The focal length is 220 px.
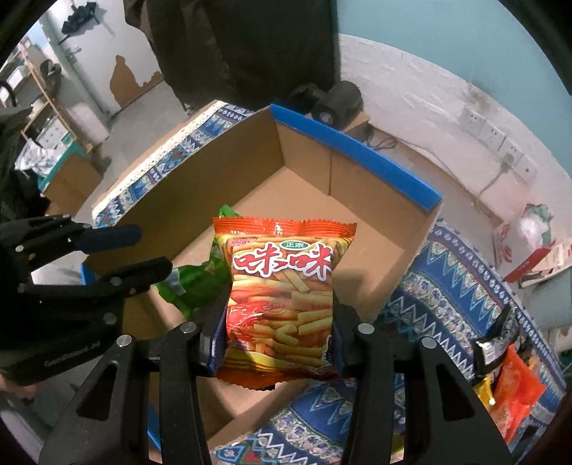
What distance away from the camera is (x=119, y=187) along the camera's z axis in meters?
0.380

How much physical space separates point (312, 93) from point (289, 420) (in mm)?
851

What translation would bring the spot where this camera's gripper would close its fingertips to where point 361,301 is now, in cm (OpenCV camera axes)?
(9.2, 4.1, 9.3)

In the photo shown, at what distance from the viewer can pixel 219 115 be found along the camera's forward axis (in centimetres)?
42.2

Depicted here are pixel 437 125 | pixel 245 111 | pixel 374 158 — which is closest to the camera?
pixel 374 158

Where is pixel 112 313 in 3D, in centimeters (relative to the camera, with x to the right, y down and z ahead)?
(-8.1, 4.1, 8.1)

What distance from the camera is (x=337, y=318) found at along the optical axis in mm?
84

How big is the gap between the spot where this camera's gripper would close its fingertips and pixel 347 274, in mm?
137

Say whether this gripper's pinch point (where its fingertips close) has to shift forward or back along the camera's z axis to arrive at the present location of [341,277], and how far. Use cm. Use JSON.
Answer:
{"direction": "forward", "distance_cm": 11.1}

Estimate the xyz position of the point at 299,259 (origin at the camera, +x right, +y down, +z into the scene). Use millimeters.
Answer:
(10, 12, 98)

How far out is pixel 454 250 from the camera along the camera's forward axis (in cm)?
20.7

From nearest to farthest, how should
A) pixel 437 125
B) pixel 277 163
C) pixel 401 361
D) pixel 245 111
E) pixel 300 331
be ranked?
pixel 401 361
pixel 300 331
pixel 277 163
pixel 245 111
pixel 437 125

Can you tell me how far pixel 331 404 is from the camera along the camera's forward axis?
0.166m

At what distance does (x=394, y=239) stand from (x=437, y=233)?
6.5 centimetres

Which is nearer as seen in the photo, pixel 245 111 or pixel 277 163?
pixel 277 163

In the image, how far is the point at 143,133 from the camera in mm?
1226

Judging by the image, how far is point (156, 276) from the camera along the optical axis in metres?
0.131

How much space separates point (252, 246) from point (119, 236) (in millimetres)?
112

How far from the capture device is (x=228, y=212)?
0.233 meters

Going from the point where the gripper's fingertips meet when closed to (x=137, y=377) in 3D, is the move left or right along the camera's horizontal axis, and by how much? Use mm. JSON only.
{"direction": "left", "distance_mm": 48}

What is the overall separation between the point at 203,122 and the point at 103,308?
1.473 feet

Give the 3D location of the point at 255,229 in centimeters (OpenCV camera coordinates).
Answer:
(-1.1, -0.1, 11.4)

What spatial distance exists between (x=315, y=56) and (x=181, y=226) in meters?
0.721

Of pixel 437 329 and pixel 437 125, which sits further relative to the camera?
pixel 437 125

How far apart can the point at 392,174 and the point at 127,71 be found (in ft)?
8.269

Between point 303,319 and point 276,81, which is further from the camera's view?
point 276,81

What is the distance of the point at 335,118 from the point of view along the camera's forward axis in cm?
66.3
